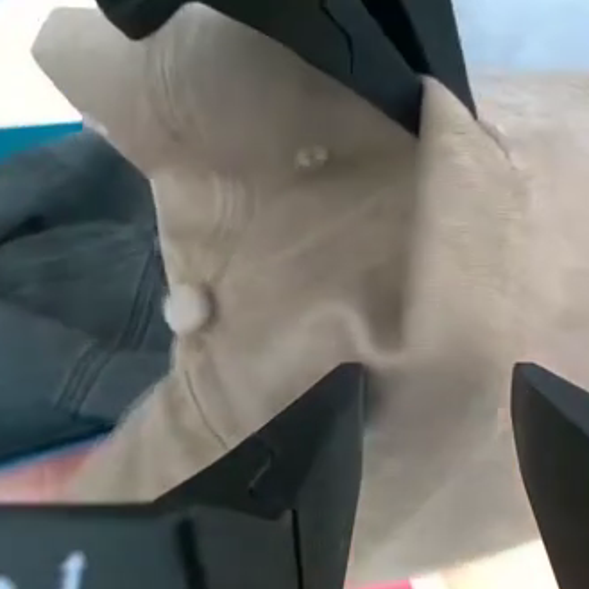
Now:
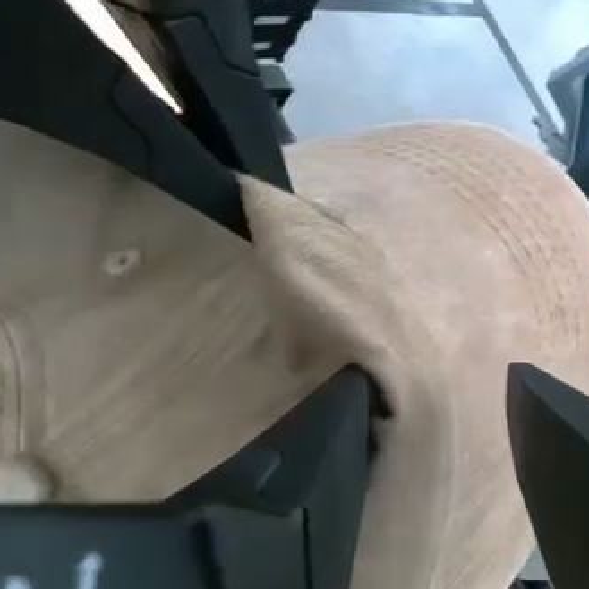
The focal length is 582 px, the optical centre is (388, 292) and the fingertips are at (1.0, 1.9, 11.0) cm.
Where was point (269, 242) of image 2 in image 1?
[428, 146]
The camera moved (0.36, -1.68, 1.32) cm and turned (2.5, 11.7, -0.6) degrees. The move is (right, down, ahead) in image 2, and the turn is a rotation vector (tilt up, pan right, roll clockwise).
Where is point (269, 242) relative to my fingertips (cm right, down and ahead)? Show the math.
Same point in image 1: (428, 146)
Lens distortion: small
Without the rotation = (428, 146) rotated by (-2.5, -11.7, 0.6) degrees = (310, 172)
Parallax in y = 172 - 242 = -70 px
Pixels from centre = 172 - 292 = -120 px
Depth = (focal length × move down - pixels from centre × move ahead) / parallax = (582 × (-1.68) - (-120) × 1.32) / (-70) = (-977.76 - (-158.4)) / (-70) = -819.36 / (-70) = 11.7 cm
Right of the camera = (x - centre x) × depth / focal length = (269 - 388) × 11.7 / 582 = -2.4 cm
Down from the camera = (y - centre y) × depth / focal length = (242 - 292) × 11.7 / 582 = -1.0 cm
From the fingertips = (right, down, depth) - fingertips = (-2.4, -1.0, 11.7) - (1.0, 1.9, 11.0) = (-3.4, -2.9, 0.7) cm
Between the fingers? no
